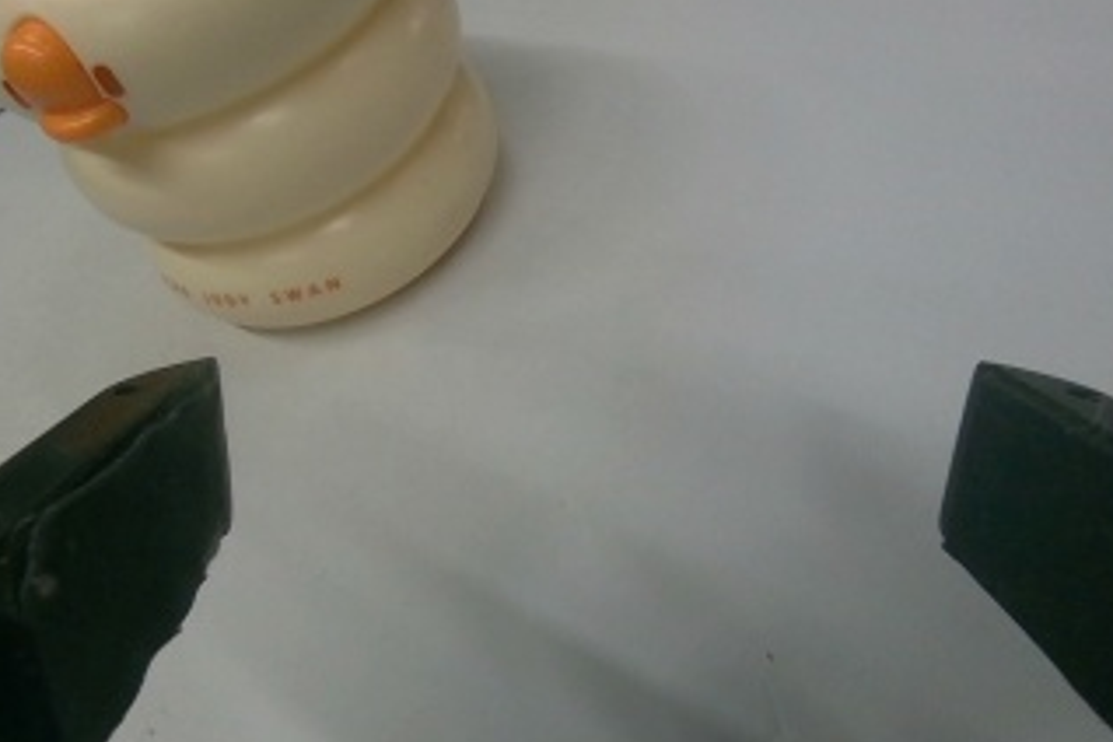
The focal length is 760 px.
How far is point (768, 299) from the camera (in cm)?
17.0
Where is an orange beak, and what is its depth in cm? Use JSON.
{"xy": [50, 82], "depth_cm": 13.2}
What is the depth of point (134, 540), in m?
0.069
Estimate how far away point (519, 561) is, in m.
0.150
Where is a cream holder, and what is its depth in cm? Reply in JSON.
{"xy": [232, 61], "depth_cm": 13.8}
